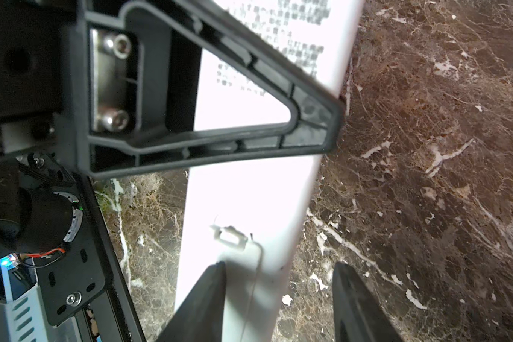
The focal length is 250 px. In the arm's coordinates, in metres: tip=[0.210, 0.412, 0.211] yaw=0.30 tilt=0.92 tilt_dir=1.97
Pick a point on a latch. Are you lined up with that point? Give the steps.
Latch: pixel (229, 236)
Going straight down, the gripper lands at: (274, 278)
Error right in the picture ≈ -0.016 m
Error up in the picture ≈ 0.013 m
Picture right, in the arm's axes = (cos(yaw), sin(yaw)) = (cos(0.30), sin(0.30)) = (0.955, 0.296)
Picture up, in the arm's axes = (-sin(yaw), cos(yaw)) = (-0.296, 0.955)
Move = error right · picture right + error up · picture up = -0.016 · (0.955, 0.296) + 0.013 · (-0.296, 0.955) = (-0.019, 0.008) m
New position = tip + move = (0.210, 0.412) + (-0.019, 0.008) = (0.191, 0.420) m
Length of the move = √((-0.019)² + 0.008²) = 0.021 m
Lined up (within 0.02 m)? 0.021 ≥ 0.02, so no
